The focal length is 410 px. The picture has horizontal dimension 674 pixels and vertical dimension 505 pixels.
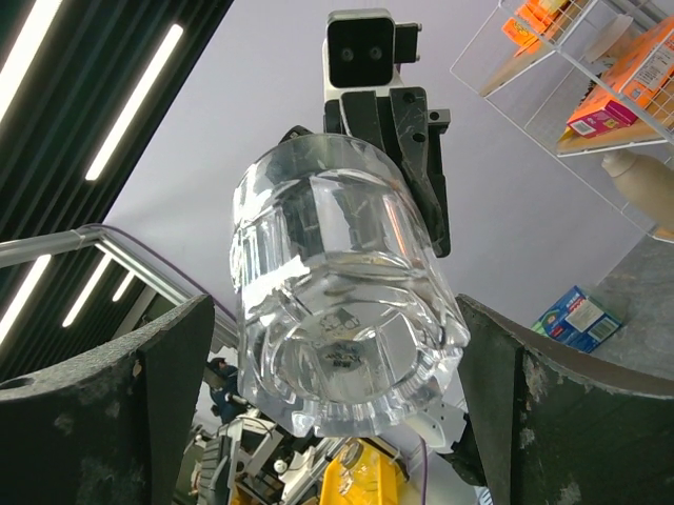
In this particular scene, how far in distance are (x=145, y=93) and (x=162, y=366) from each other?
11.381 feet

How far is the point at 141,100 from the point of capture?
305.7 centimetres

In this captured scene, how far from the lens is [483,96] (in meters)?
0.69

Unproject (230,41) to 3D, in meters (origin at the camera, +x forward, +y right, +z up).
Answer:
(0.832, -0.214, 0.431)

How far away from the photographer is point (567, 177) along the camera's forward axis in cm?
82.2

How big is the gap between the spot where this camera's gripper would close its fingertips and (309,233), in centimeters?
3.9

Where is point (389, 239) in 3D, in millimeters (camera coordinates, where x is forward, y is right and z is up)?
(118, 15, 4)

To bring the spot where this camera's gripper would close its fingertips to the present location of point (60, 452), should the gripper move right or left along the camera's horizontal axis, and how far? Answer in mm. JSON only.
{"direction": "left", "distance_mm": 42}

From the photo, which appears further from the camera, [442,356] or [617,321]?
[617,321]

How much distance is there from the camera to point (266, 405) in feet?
0.40

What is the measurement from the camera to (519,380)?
9.3cm

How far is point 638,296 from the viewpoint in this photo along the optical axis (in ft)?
2.24

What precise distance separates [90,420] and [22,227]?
369.2 centimetres

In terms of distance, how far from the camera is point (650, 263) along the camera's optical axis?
2.329 feet

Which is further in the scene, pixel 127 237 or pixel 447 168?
pixel 127 237

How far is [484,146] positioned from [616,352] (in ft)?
1.44

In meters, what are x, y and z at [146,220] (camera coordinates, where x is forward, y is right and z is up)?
(0.935, -0.429, 0.075)

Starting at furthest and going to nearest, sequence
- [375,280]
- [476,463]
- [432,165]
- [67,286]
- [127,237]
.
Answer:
1. [67,286]
2. [127,237]
3. [476,463]
4. [432,165]
5. [375,280]

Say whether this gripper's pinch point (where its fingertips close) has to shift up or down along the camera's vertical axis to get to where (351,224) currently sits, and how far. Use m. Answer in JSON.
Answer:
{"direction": "up", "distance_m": 0.026}

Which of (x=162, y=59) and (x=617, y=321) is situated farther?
(x=162, y=59)

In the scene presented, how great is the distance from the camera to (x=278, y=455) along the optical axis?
148.8 cm

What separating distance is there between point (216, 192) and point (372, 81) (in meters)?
0.70

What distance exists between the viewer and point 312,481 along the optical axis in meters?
1.41

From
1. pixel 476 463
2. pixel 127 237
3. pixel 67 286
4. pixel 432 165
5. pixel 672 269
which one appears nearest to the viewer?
pixel 432 165

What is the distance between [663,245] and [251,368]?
2.757 ft

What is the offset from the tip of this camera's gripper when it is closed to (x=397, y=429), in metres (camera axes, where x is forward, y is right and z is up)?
(0.833, 0.152, -0.405)

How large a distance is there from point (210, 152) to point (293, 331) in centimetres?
85.1
